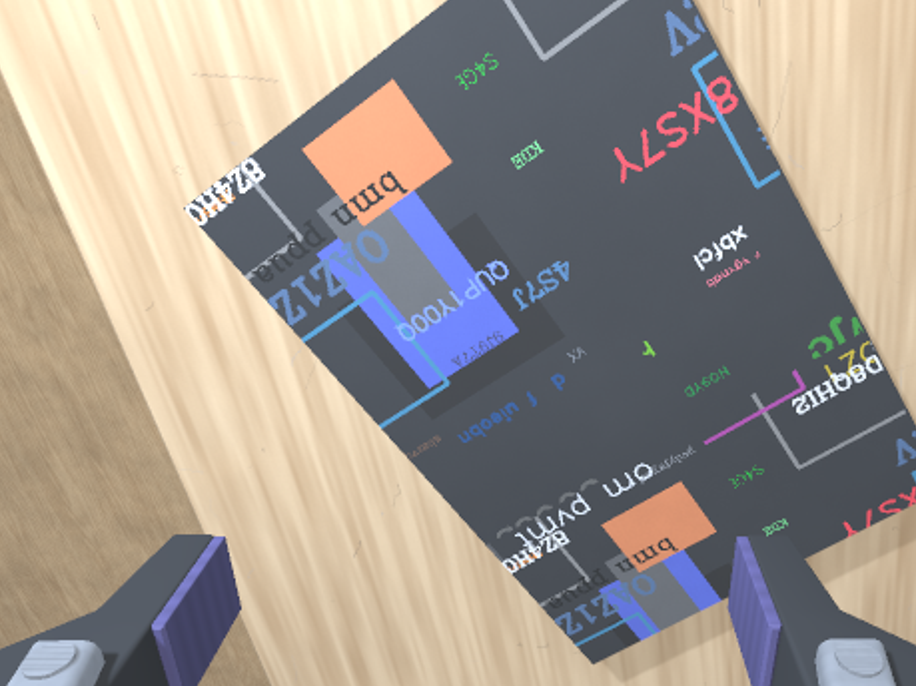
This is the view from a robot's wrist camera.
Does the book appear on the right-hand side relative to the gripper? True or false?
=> True
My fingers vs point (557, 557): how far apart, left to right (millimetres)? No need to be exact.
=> right: 9
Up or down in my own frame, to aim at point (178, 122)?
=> up
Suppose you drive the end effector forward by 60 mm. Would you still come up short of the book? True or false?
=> True
